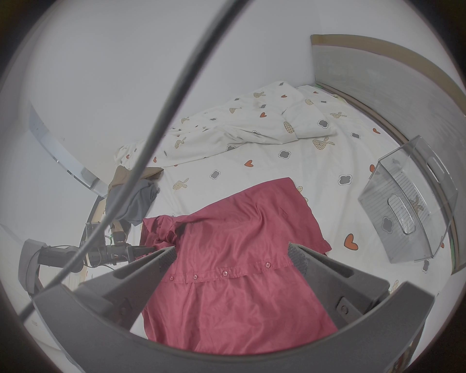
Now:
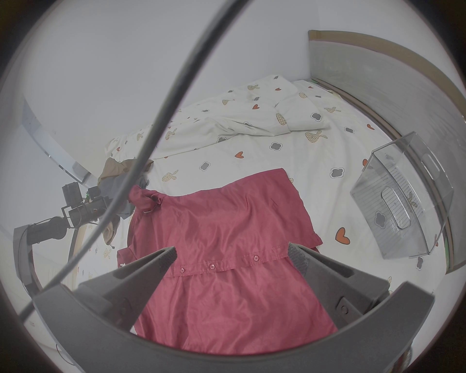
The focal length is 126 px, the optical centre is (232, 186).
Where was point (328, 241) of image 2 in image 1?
[337, 247]
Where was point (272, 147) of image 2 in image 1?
[281, 155]
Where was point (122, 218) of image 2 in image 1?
[133, 225]
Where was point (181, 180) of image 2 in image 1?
[192, 189]
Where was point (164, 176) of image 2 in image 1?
[175, 184]
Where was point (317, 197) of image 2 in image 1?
[326, 204]
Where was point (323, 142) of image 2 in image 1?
[330, 149]
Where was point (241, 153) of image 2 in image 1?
[250, 161]
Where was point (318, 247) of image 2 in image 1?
[327, 253]
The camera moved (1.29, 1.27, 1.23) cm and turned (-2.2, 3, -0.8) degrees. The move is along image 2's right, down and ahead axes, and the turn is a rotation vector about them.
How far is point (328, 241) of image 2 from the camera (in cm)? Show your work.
In image 1: (337, 247)
Lens distortion: too large to triangulate
Depth ~ 23.1 cm
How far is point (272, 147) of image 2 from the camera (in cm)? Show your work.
In image 1: (281, 155)
Lens distortion: small
Without the rotation = (281, 155) rotated by (2.2, -3, 0.8) degrees = (274, 151)
Parallax in y = 151 - 147 = 4 px, too small to triangulate
Depth ~ 44.0 cm
